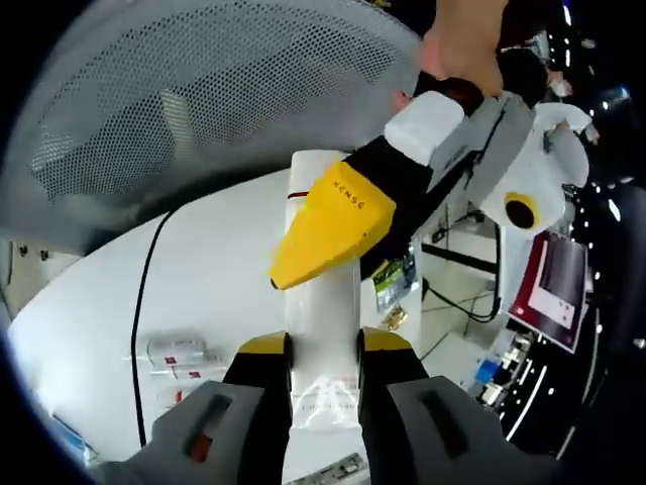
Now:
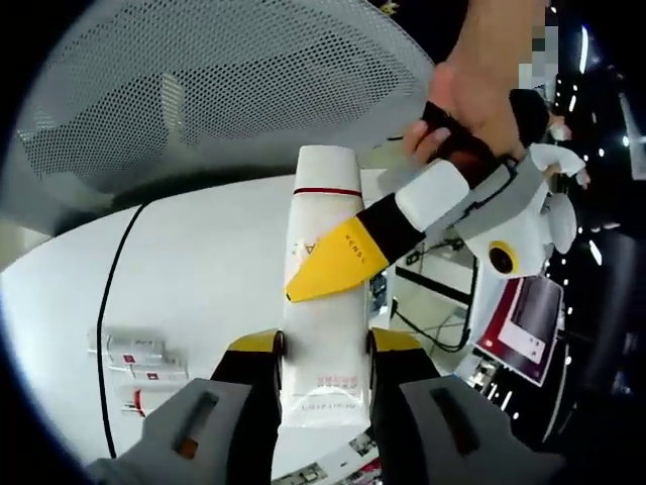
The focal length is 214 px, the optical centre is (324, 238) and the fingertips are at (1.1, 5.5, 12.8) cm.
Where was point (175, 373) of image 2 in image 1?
[217, 368]
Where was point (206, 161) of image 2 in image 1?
[217, 163]
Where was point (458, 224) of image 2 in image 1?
[470, 187]
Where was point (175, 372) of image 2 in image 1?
[217, 367]
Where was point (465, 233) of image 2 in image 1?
[480, 194]
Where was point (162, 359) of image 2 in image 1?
[203, 356]
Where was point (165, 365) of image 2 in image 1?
[206, 362]
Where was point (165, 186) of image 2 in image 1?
[182, 193]
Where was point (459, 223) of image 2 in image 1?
[471, 185]
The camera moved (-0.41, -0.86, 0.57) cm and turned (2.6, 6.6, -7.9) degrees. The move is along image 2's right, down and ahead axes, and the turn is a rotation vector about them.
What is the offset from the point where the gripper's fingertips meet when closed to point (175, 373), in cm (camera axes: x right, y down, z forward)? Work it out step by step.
Match in image 1: (217, 368)
Lens distortion: too large to triangulate
Estimated depth: about 17.8 cm
Right of the camera: about -18.8 cm
Down from the camera: about 16.9 cm
Offset = (right, down, depth) - fingertips = (-18.8, 16.9, 17.8) - (1.1, 5.5, 12.8) = (-19.9, 11.4, 5.0) cm
Between the fingers? no
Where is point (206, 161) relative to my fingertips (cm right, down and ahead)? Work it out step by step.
Match in image 1: (217, 163)
Lens distortion: too large to triangulate
Estimated depth: about 18.7 cm
Right of the camera: about -12.3 cm
Down from the camera: about -8.0 cm
Offset = (right, down, depth) - fingertips = (-12.3, -8.0, 18.7) - (1.1, 5.5, 12.8) = (-13.4, -13.5, 5.9) cm
Between the fingers? no
